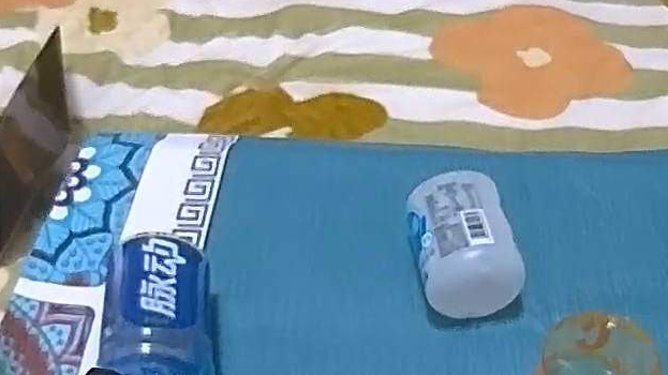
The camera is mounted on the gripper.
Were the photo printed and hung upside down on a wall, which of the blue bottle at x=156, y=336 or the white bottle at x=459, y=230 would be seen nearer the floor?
the white bottle
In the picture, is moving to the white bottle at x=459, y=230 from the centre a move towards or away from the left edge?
away from
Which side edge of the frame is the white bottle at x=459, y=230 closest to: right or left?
right
